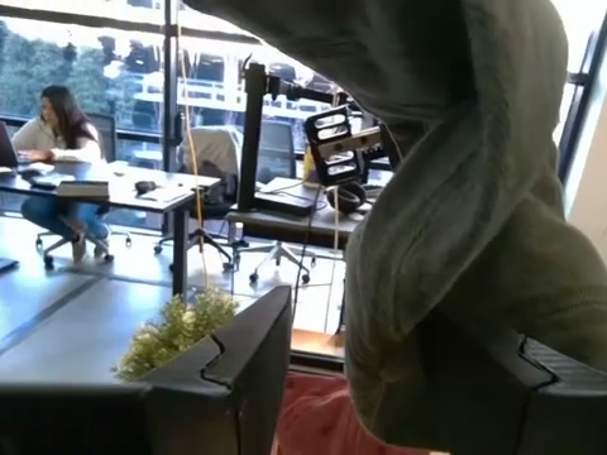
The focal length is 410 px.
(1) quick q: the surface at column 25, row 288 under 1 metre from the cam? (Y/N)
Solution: N
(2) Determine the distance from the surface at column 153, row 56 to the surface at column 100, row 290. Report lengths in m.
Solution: 1.90 metres
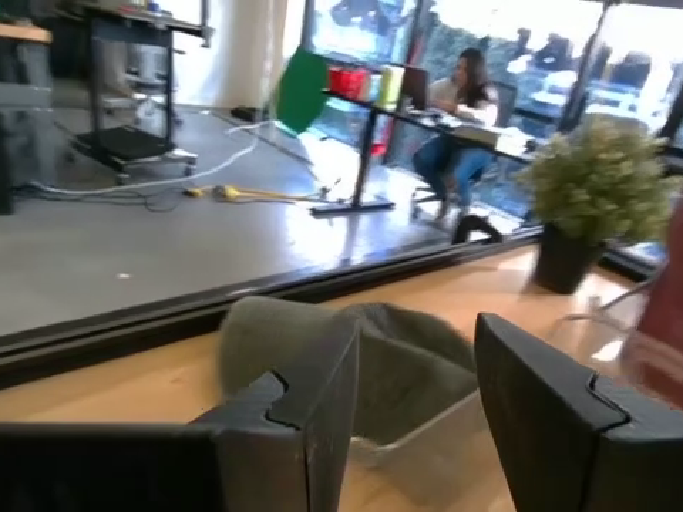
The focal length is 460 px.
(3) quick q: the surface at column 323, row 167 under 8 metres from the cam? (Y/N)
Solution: Y
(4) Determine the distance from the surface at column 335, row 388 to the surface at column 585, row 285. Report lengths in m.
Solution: 0.67 metres
